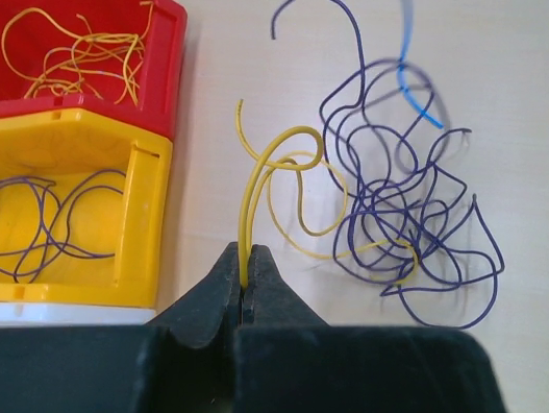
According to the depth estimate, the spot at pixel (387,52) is 12.6 in from the camera.
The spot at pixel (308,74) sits 12.8 in from the camera.
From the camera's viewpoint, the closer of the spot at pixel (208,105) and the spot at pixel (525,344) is the spot at pixel (525,344).
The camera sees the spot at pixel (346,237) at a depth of 11.1 in.
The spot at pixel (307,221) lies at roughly 11.4 in from the camera.
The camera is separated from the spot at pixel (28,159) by 11.9 in.
